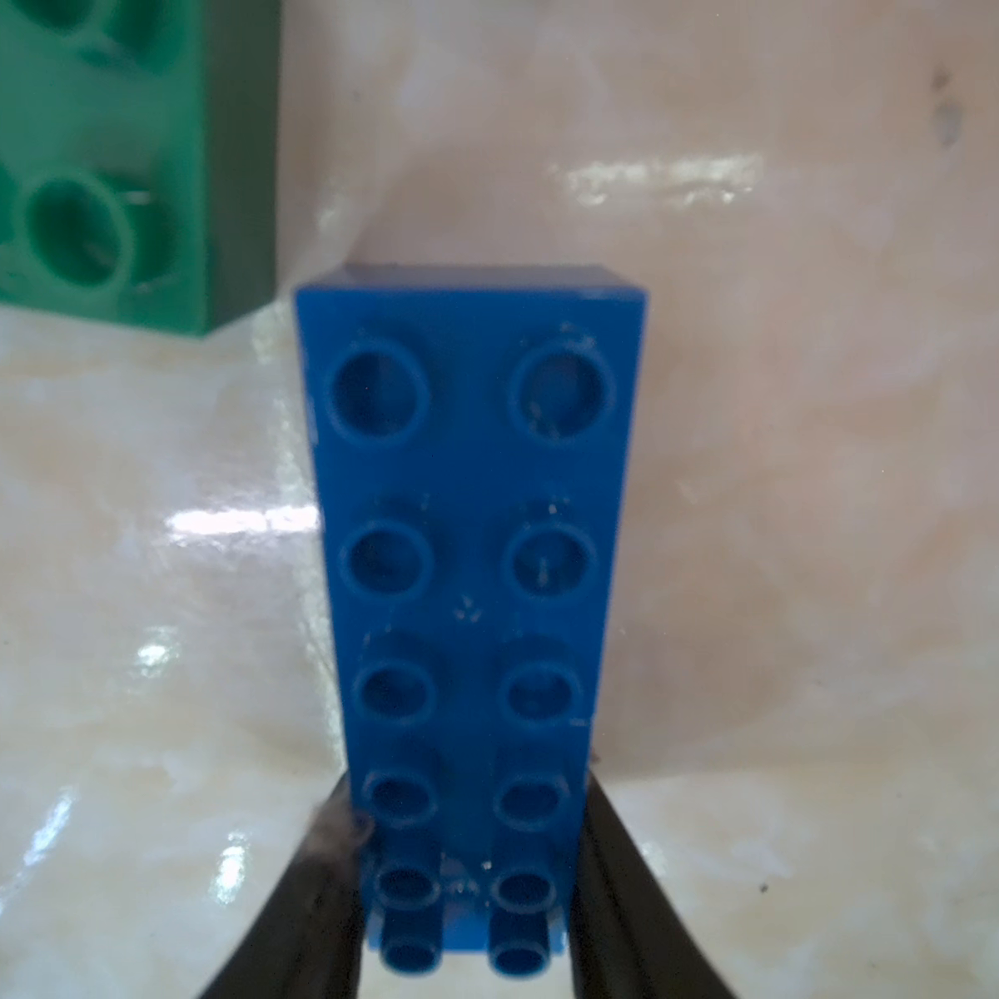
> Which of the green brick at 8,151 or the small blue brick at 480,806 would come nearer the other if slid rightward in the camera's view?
the green brick
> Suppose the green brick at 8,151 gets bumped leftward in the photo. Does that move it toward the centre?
no
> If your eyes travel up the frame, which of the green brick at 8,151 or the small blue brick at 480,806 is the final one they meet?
the green brick
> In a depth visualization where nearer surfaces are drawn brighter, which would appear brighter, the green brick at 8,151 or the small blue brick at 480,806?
the green brick
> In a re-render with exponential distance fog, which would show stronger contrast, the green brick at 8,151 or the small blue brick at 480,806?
the green brick
